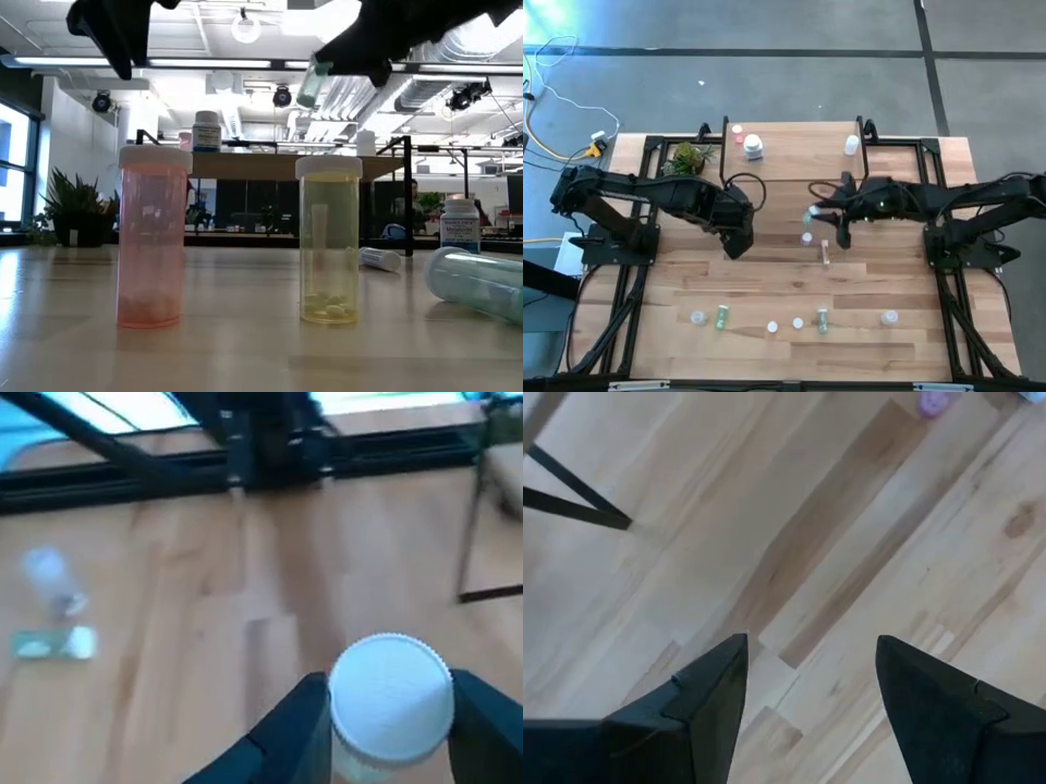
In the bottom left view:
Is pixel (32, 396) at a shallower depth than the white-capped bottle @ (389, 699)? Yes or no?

No

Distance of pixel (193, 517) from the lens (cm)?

I'd say 58.6 centimetres.

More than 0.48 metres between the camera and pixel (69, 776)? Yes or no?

No

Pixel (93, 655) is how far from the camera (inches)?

17.5 inches from the camera.

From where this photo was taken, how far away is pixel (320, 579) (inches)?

About 18.7 inches from the camera.

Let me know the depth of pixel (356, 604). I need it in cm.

The depth is 44.2 centimetres.

